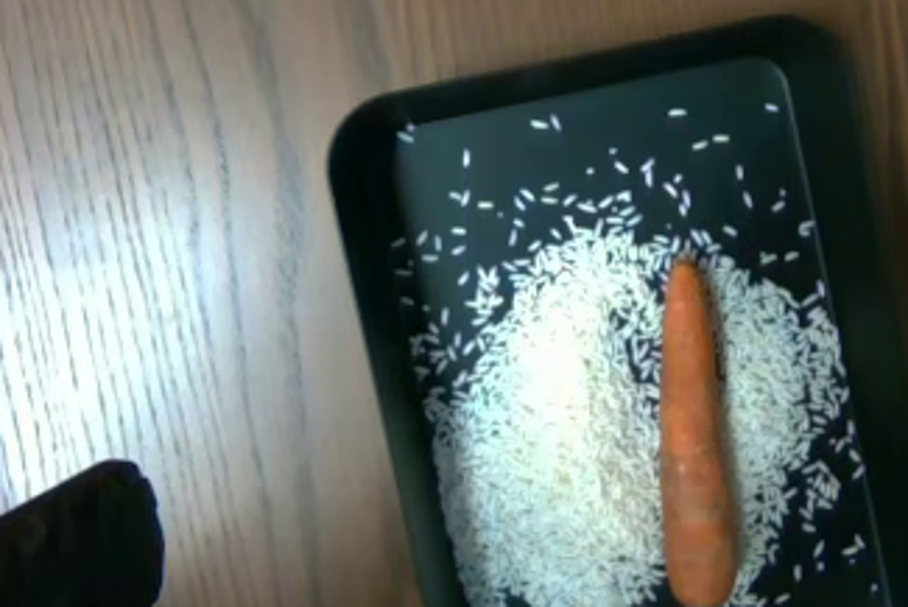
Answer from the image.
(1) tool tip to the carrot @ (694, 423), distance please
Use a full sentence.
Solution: The straight-line distance between the gripper tips and the carrot @ (694, 423) is 26.3 centimeters.
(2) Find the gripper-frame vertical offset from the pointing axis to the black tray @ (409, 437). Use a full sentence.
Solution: For the arm to point straight at the black tray @ (409, 437), its up/down shift in gripper coordinates is 16.8 centimeters down.
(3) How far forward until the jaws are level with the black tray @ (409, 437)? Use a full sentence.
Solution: For the fingertips to be even with the black tray @ (409, 437), the arm must advance 20.0 centimeters.
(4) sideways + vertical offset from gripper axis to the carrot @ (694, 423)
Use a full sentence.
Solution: To center the carrot @ (694, 423) on the tool axis, the gripper moves 4.5 centimeters right and 16.2 centimeters down.
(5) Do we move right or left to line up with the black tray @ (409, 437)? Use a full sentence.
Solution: In the photo, the black tray @ (409, 437) is found to the left of the gripper.
